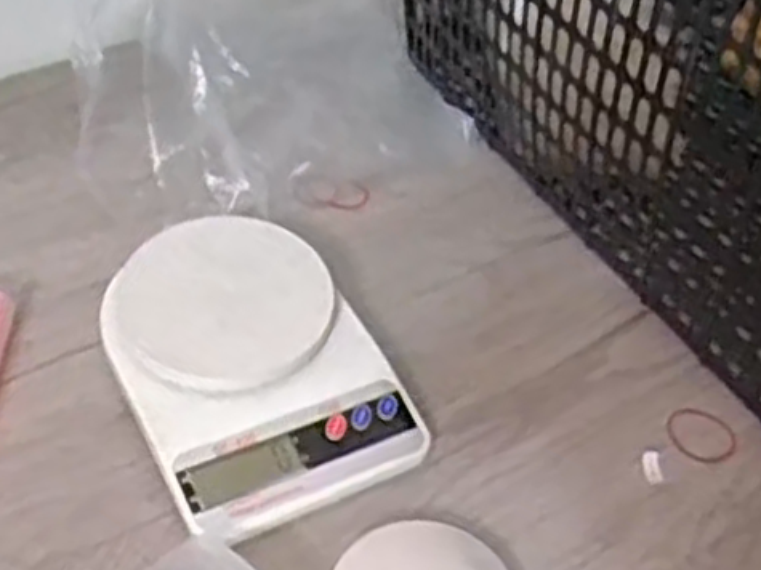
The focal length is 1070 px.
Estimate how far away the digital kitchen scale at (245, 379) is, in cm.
55.5
